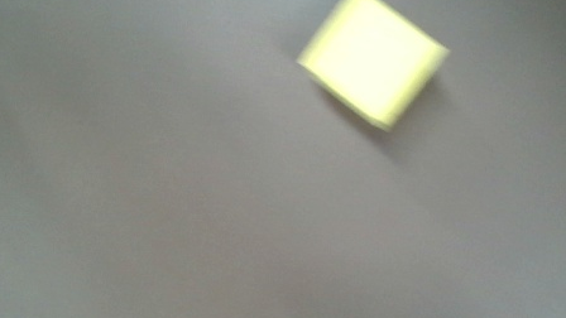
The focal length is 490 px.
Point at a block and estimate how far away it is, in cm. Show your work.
Pixel: (367, 53)
Endpoints: (341, 99), (402, 16)
Apparent span = sqrt((402 - 341)^2 + (99 - 16)^2) = 103 px
Physical span: about 6.2 cm
Distance from the camera = focal length * physical span / apparent span = 490 * 6.2 / 103 = 29.5 cm
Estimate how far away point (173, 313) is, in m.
0.405
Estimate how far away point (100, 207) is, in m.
0.412
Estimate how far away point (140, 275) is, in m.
0.408
